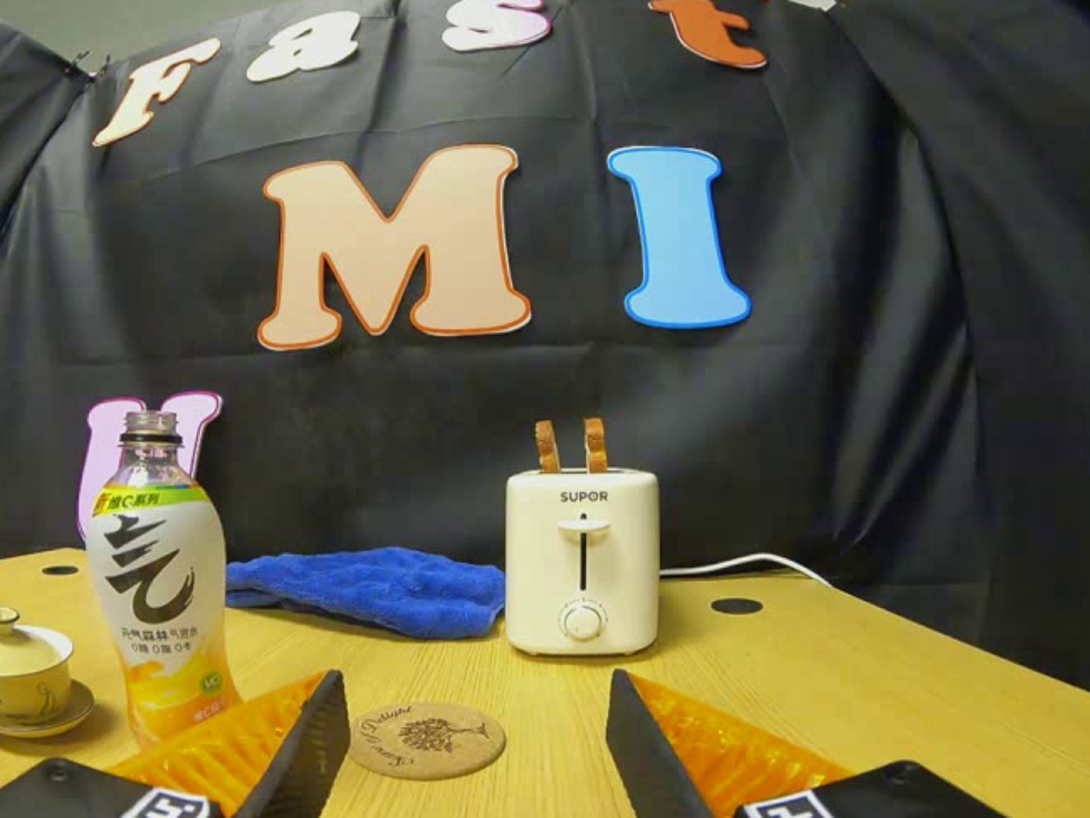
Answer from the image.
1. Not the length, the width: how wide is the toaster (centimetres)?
12.6 centimetres.
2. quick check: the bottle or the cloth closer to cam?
The bottle.
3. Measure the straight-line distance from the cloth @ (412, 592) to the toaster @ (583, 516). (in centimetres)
22.3 centimetres.
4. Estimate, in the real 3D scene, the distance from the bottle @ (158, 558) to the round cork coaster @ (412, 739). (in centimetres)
19.4 centimetres.
